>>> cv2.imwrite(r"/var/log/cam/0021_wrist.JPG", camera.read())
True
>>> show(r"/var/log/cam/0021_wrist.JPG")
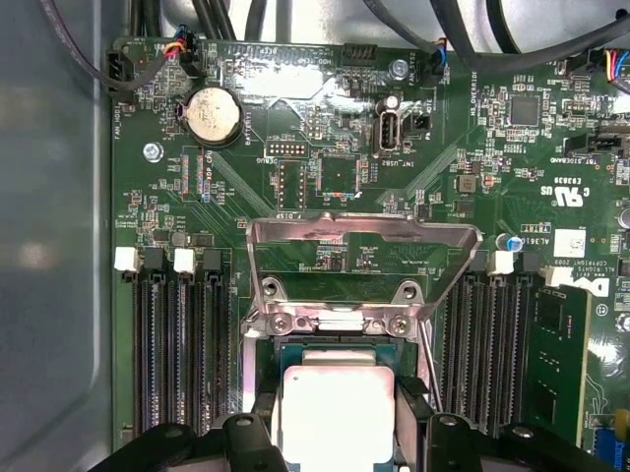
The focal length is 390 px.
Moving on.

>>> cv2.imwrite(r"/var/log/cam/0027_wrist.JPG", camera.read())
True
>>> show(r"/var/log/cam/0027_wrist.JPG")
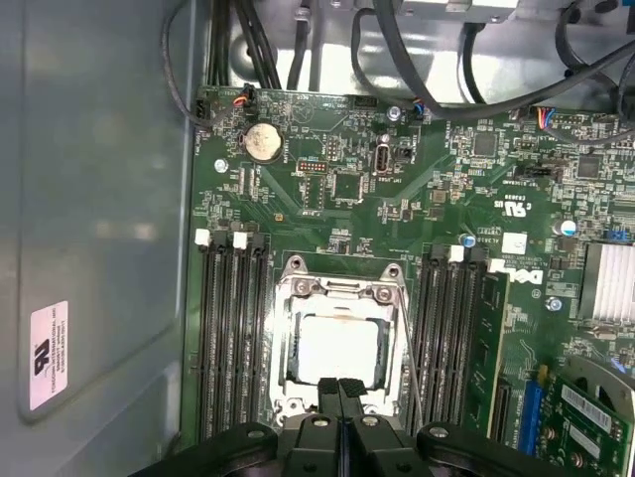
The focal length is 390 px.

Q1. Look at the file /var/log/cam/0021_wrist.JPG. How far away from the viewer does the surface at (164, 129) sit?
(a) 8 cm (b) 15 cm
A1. b

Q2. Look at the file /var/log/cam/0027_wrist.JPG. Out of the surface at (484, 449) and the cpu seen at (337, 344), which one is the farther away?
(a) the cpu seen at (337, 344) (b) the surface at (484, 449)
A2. a

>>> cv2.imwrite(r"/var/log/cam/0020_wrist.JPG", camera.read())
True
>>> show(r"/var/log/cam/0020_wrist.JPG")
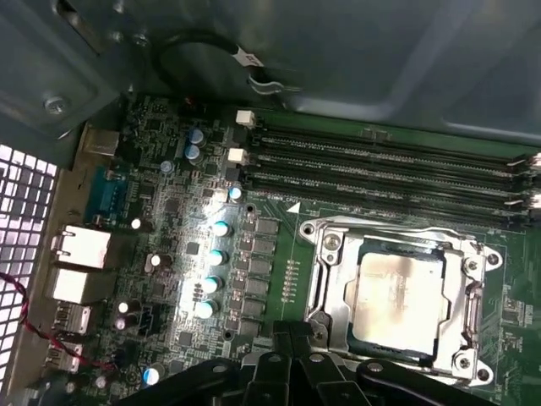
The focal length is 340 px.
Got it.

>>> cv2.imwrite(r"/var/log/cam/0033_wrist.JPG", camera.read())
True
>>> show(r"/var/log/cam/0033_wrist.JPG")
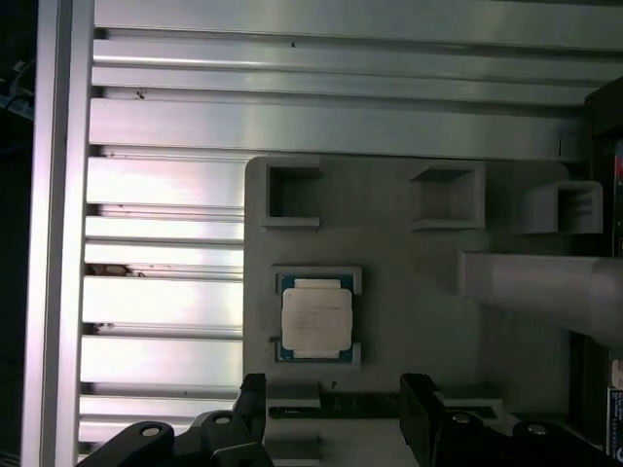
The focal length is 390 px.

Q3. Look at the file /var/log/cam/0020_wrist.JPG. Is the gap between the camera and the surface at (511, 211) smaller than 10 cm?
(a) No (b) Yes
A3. a

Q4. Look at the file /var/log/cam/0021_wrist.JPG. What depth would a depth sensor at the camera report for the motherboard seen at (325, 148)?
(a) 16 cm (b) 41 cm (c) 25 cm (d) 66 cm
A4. a

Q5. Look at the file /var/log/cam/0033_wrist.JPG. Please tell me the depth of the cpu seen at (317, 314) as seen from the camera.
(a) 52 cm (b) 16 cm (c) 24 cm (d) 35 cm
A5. c

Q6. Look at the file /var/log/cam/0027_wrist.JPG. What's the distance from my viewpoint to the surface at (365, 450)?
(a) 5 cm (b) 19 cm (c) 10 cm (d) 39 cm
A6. c

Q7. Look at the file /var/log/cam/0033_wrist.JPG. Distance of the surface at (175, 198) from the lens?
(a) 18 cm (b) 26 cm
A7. b

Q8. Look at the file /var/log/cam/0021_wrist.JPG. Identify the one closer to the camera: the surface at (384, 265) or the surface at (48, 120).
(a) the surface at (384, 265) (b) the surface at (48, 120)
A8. b

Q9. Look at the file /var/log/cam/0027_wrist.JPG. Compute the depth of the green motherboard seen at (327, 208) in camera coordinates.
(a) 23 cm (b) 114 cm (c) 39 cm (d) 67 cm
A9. a

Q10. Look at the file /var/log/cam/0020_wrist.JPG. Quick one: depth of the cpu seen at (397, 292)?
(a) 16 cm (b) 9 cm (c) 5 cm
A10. a

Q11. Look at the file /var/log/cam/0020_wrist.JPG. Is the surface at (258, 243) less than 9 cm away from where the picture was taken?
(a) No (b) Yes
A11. a

